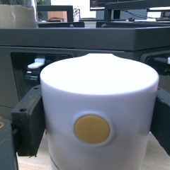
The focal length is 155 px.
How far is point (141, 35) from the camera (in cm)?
16.3
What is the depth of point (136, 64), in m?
0.088
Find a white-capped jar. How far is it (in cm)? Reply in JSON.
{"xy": [98, 117], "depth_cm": 6.3}
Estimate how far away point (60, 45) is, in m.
0.196
